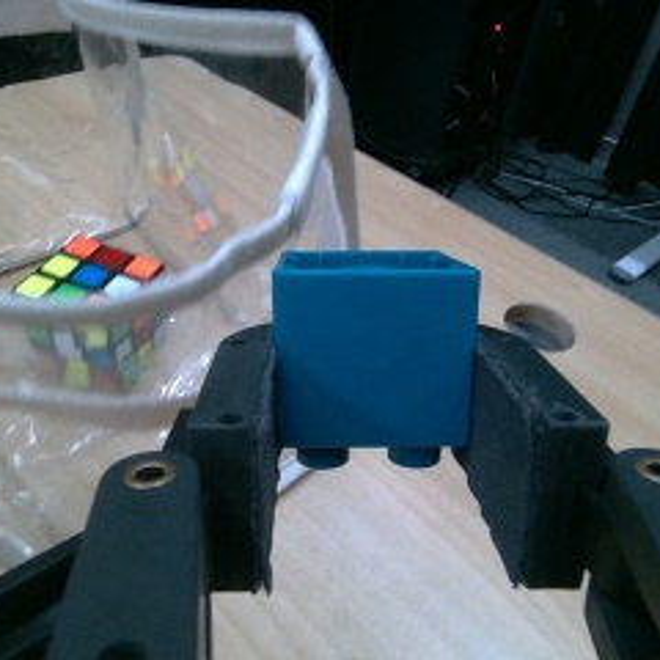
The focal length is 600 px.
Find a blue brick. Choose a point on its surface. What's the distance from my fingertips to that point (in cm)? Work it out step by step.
Where the fingertips would meet: at (365, 365), depth ≈ 11.2 cm
Blue brick: at (372, 309), depth ≈ 8.8 cm
Ahead = object depth - fingertip depth = 8.8 - 11.2 = -2.4 cm
Right of the fingertips ≈ -0.1 cm
Down from the fingertips ≈ -1.0 cm
Distance = √(ahead² + right² + down²) = √((-2.4)² + (-0.1)² + (-1.0)²) = 2.6 cm
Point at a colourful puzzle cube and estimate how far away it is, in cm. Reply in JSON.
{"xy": [89, 270], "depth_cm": 31.5}
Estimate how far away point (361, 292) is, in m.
0.09
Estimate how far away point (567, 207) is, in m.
1.90
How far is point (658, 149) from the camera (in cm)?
190.1
